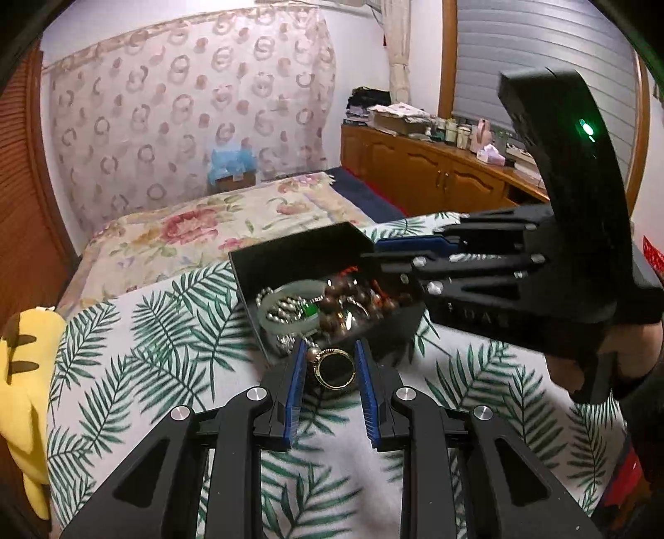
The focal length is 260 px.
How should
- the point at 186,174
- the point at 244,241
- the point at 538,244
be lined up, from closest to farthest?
the point at 538,244
the point at 244,241
the point at 186,174

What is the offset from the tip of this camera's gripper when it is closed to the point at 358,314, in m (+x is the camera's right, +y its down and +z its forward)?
(0.023, -0.008, 0.077)

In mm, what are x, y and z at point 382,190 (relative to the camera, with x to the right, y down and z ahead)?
(382, -696, 1817)

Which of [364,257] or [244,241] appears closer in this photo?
[364,257]

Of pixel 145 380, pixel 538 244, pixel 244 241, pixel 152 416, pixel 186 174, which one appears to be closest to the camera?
pixel 538 244

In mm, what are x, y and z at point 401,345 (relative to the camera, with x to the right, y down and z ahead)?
(61, 56, 215)

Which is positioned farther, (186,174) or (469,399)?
(186,174)

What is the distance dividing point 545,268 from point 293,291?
0.695 feet

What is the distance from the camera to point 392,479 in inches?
5.16

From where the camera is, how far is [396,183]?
1659 millimetres

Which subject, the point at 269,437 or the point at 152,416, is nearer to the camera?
the point at 269,437

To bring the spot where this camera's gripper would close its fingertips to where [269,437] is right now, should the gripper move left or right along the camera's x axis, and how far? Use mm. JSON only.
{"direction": "left", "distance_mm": 18}

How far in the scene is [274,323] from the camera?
0.655 ft

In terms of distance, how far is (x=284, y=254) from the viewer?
0.25 m

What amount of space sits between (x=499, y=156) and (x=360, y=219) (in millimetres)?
937

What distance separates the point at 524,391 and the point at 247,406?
0.24 meters

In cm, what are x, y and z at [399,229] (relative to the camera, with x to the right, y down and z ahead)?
(10.1, -7.8, 36.1)

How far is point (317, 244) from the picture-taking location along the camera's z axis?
25.7 cm

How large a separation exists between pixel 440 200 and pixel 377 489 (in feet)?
5.01

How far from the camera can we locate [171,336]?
8.35 inches

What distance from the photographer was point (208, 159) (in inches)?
64.02

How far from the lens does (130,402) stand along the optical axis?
0.502 ft

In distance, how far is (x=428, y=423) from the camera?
62 mm

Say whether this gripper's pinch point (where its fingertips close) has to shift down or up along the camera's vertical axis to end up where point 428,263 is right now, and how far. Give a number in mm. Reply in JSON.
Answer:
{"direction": "up", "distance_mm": 45}

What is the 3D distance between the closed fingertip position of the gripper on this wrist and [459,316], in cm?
6.7

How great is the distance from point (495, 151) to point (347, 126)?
1293mm

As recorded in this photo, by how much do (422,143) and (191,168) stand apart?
1.65 metres
